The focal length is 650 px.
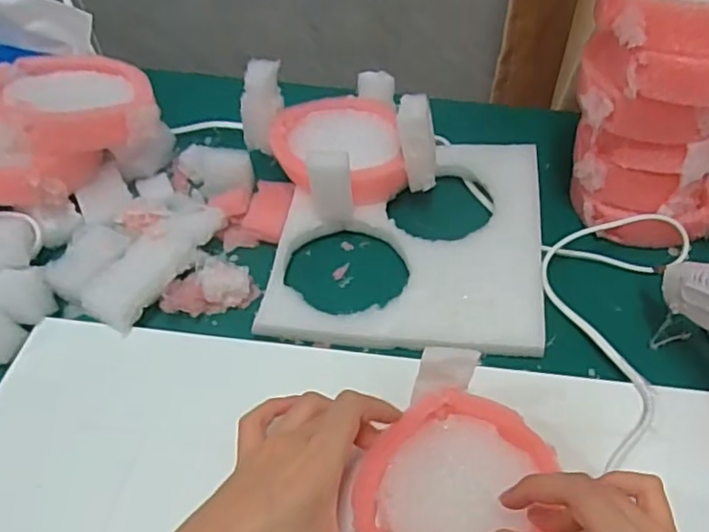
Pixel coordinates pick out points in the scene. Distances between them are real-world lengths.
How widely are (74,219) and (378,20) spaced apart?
0.37 meters

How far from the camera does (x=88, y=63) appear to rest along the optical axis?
0.52 meters

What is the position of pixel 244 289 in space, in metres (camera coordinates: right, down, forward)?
(-0.068, 0.016, 0.430)

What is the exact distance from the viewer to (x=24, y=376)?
16.00 inches

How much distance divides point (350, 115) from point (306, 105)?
0.03 meters

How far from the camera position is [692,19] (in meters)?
0.34

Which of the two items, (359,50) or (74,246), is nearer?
(74,246)

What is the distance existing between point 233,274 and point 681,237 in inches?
11.87

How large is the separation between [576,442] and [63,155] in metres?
0.37

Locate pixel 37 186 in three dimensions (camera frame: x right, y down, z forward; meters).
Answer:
(-0.198, -0.049, 0.454)

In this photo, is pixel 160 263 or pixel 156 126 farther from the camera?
pixel 156 126

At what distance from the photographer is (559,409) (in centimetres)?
36.6

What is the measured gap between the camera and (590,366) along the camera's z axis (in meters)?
0.38

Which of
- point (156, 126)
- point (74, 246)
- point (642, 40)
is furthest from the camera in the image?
point (156, 126)

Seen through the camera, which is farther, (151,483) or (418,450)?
(151,483)

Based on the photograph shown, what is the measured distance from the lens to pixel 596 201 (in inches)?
17.53

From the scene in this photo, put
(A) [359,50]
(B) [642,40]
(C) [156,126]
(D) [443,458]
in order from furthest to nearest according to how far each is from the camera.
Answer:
(A) [359,50] > (C) [156,126] > (B) [642,40] > (D) [443,458]

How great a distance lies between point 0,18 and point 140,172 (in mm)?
132

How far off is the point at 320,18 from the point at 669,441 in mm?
535

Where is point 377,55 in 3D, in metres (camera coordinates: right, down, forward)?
(0.028, -0.219, 0.700)

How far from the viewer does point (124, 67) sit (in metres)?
0.52

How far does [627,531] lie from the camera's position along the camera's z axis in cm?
24.1

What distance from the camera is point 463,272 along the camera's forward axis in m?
0.42
